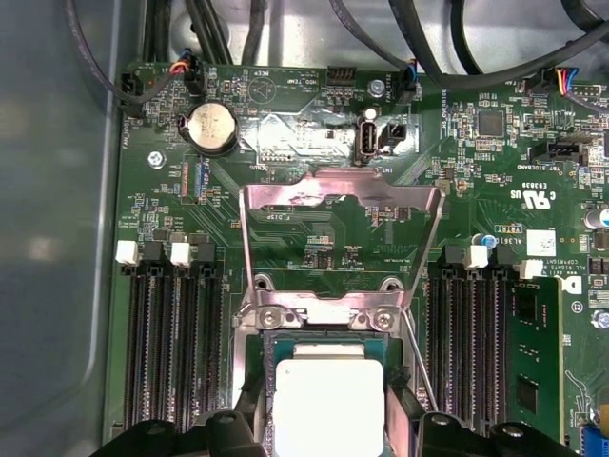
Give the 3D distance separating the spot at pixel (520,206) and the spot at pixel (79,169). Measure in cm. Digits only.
18
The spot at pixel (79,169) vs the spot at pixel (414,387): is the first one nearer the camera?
Yep
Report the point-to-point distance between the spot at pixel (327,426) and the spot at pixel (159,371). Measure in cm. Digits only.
7
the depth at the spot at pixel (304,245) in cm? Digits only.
16
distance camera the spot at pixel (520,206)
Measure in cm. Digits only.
17
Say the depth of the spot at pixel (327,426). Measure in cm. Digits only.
13
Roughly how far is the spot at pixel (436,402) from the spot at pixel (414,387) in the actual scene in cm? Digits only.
1
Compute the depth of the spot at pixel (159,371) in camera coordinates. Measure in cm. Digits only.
15
